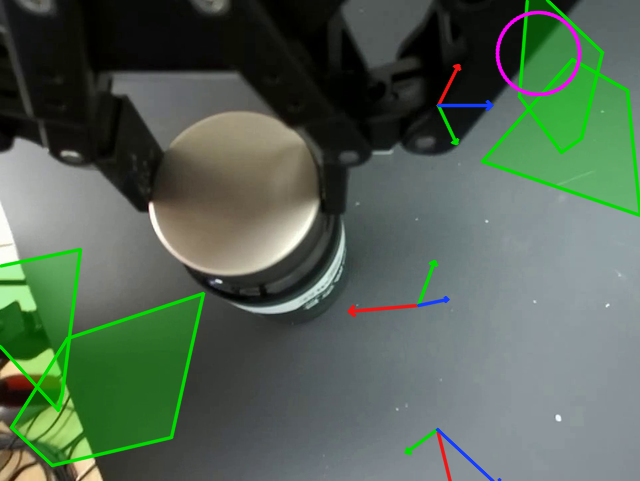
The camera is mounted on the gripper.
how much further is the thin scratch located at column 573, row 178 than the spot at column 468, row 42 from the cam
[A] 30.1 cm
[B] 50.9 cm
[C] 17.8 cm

C

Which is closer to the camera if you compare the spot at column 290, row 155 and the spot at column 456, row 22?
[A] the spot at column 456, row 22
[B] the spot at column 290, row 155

A

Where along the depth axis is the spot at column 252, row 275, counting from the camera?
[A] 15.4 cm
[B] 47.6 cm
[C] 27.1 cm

A

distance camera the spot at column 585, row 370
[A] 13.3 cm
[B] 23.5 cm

B

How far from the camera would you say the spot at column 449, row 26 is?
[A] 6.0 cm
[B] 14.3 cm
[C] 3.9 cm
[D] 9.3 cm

D

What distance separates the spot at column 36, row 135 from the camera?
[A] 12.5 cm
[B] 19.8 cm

A

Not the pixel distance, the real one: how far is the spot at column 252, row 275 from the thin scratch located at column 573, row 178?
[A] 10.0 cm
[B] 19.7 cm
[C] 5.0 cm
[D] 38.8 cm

B

